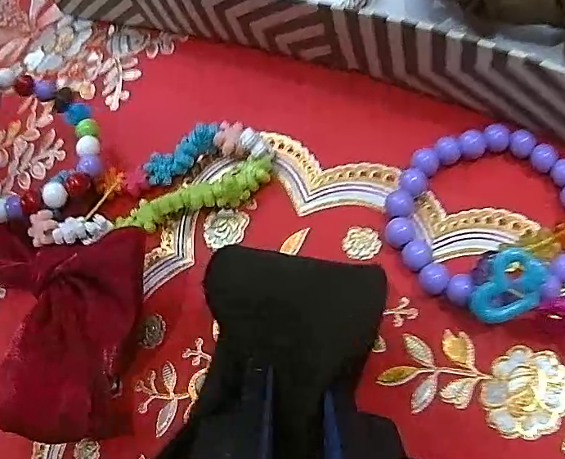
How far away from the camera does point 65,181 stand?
7.01 inches

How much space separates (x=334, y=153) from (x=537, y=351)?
97mm

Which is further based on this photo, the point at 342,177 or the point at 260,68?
the point at 260,68

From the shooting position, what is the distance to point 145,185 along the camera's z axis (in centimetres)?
18.9

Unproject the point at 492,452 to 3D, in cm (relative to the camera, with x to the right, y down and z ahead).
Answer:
(6.1, 6.4, 12.6)

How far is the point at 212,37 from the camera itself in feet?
0.70

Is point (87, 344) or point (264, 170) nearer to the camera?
point (87, 344)

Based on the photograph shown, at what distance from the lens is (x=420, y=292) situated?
15.1cm

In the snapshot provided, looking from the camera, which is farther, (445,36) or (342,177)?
(342,177)

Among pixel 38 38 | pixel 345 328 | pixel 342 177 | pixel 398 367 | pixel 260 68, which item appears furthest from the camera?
pixel 38 38

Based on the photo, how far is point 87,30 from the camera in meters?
0.25

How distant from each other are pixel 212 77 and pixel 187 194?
0.07 meters

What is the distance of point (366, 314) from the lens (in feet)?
0.41

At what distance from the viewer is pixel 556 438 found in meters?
0.12

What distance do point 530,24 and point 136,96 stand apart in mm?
171

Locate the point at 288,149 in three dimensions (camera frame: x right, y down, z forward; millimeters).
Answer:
(2, -30, 185)

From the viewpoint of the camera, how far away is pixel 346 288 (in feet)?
0.42

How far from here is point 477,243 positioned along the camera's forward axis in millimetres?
152

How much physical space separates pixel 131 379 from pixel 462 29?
186 millimetres

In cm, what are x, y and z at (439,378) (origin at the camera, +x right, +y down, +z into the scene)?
(4.6, 4.4, 13.9)

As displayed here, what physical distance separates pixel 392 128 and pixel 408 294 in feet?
0.21

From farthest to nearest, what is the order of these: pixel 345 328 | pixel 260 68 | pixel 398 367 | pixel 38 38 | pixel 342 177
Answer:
pixel 38 38 → pixel 260 68 → pixel 342 177 → pixel 398 367 → pixel 345 328

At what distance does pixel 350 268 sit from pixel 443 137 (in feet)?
0.20
